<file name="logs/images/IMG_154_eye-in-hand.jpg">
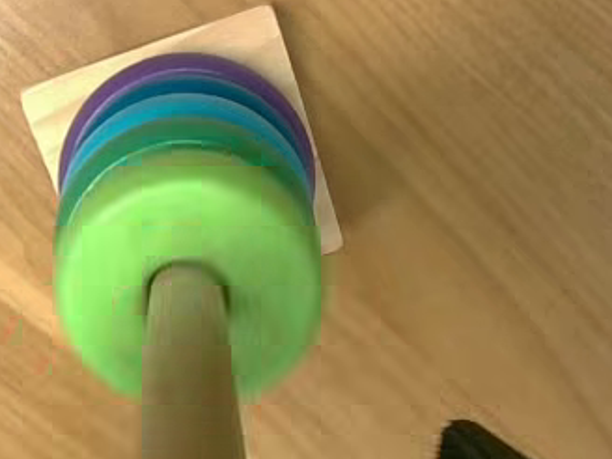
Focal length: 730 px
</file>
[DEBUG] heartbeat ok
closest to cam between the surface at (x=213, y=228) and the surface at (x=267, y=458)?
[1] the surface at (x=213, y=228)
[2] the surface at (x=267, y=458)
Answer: 1
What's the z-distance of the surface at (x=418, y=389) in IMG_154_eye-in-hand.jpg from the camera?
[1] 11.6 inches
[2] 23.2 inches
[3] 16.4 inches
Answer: 1
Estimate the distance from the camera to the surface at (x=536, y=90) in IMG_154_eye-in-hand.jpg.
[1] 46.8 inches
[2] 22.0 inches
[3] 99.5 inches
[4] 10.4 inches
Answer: 4
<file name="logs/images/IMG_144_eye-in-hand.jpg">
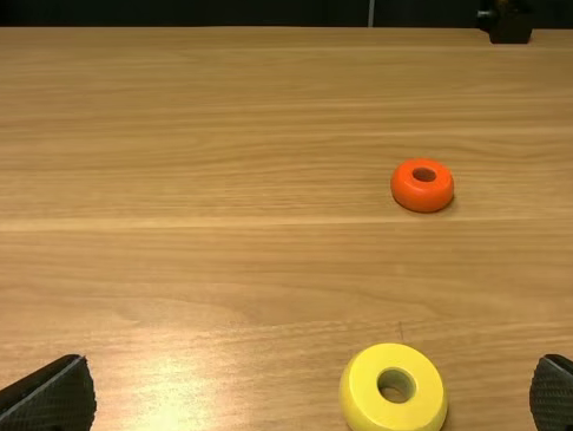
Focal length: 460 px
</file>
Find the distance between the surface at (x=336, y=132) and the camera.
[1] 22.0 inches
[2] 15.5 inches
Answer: 2
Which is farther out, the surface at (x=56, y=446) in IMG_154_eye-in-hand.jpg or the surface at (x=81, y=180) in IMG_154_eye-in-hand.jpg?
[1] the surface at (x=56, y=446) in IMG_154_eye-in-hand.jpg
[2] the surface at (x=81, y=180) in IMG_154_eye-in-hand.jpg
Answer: 1
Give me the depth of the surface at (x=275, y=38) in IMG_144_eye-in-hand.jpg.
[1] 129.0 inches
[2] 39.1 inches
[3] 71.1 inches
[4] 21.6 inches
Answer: 4
